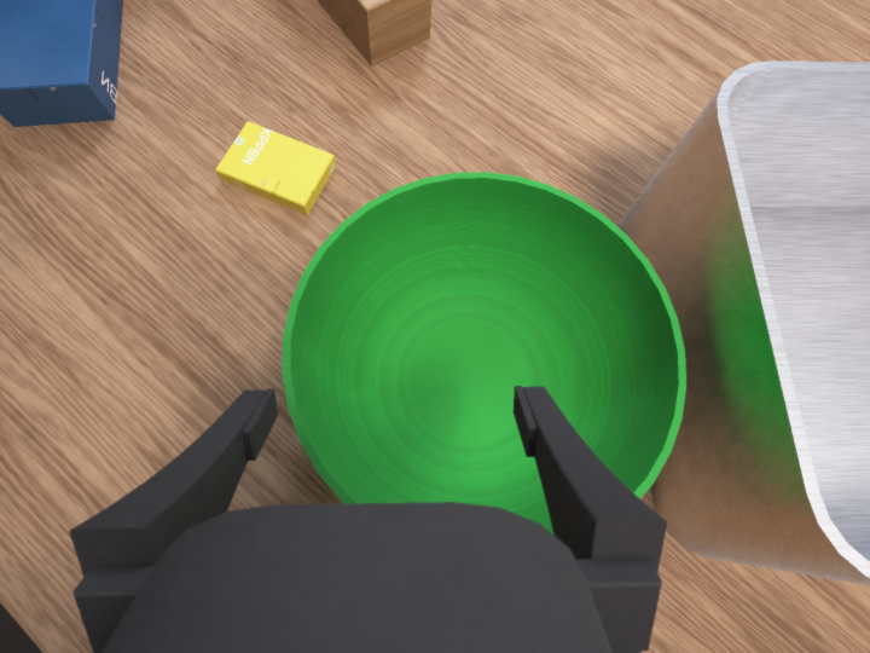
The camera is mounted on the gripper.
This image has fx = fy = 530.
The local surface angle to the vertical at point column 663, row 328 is 6°.
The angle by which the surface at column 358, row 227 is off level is 83°.
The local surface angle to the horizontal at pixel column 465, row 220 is 69°.
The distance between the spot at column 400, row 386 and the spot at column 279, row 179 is 5.2 inches.
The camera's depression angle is 71°.
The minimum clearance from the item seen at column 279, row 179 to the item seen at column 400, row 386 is 2.5 inches.
